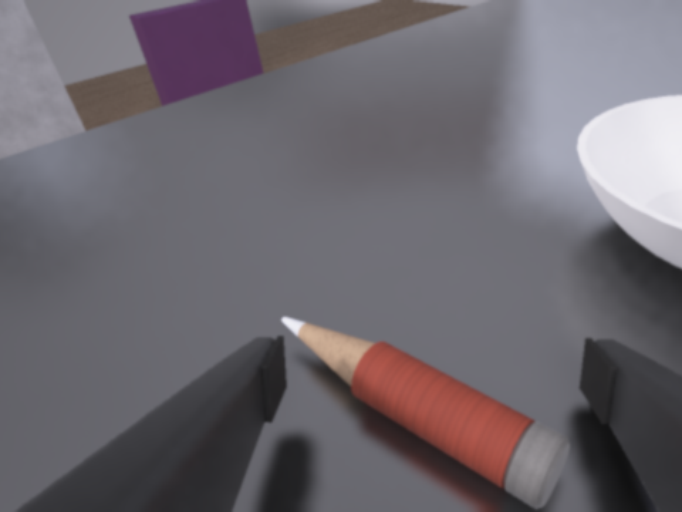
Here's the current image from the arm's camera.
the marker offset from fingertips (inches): right by 0.1; down by 0.2; back by 0.7
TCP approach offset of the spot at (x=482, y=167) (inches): 5.4
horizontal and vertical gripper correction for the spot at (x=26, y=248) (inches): left by 7.1; up by 0.3
